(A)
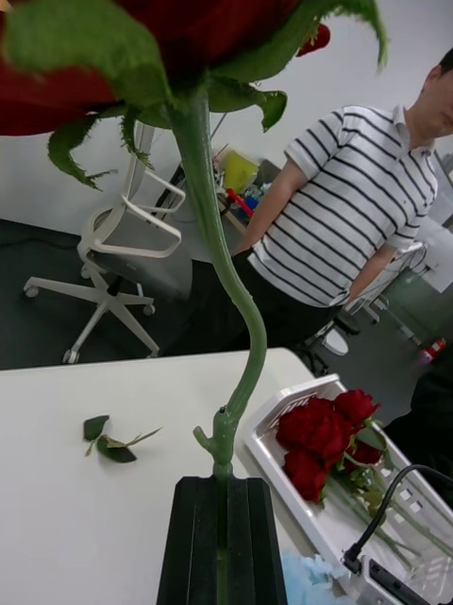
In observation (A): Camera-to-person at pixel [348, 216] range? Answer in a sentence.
I'd say 1.09 metres.
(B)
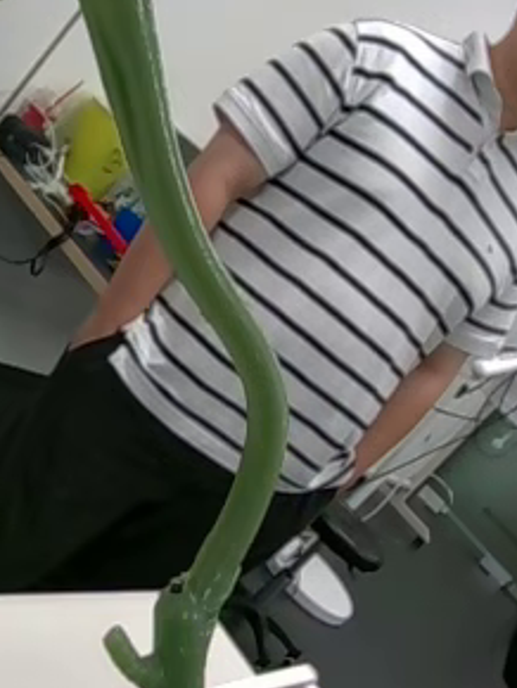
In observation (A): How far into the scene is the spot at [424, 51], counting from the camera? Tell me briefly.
Depth: 2.81 metres.
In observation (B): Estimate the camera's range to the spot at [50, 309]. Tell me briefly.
Depth: 2.88 metres.
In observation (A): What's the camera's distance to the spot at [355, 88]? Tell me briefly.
2.67 metres or so.
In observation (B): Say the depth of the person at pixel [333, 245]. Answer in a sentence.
The camera is 1.10 metres from the person at pixel [333, 245].
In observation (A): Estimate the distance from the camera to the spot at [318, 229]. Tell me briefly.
Close to 1.11 metres.
